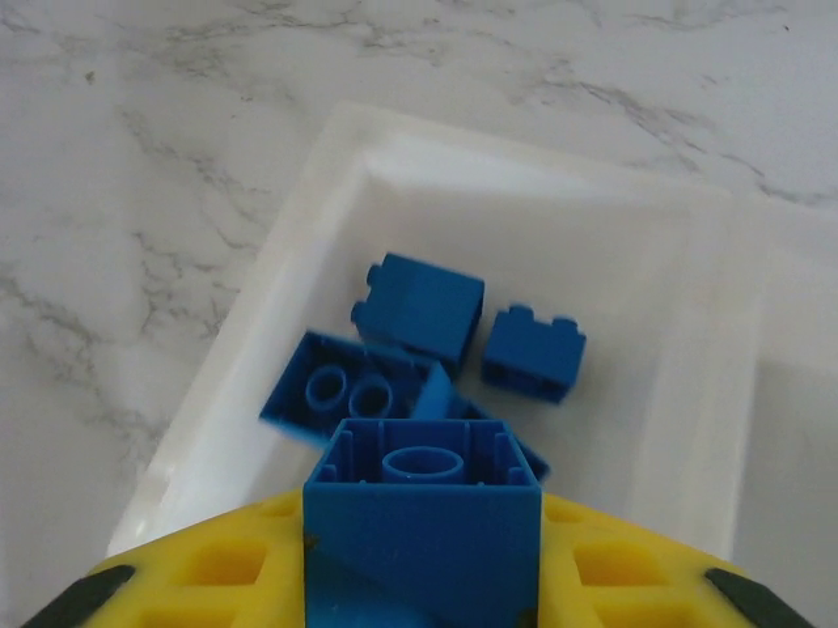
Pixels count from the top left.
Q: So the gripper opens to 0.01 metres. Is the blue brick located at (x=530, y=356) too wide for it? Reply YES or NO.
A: YES
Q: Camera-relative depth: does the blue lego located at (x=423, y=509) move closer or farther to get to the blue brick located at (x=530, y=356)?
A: farther
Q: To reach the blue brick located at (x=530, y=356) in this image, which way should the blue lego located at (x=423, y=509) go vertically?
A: up
